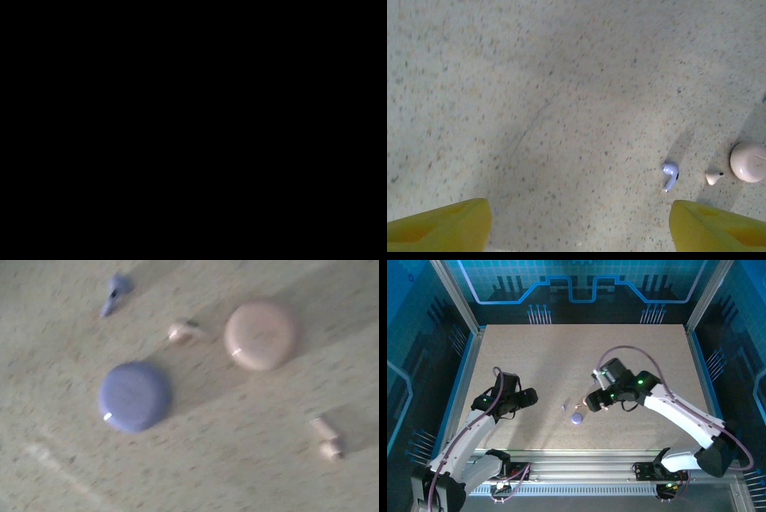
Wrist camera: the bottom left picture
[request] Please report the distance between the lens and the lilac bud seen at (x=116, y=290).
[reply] 11.1 inches
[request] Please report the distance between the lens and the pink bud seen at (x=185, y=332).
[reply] 10.9 inches
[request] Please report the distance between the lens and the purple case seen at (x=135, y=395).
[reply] 10.8 inches
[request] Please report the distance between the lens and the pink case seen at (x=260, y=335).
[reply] 10.0 inches
